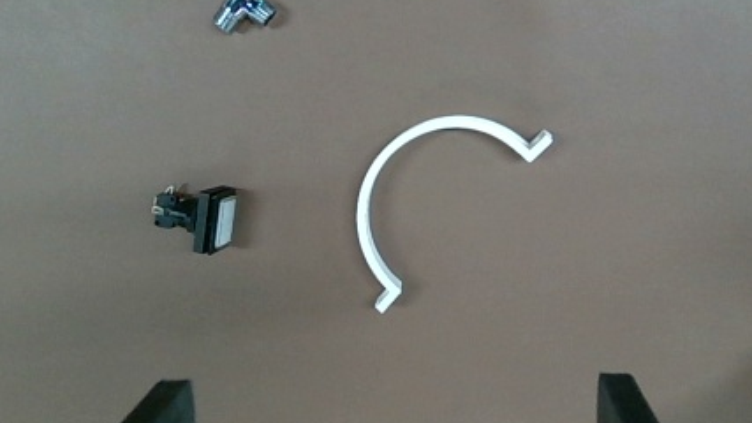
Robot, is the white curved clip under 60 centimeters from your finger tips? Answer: yes
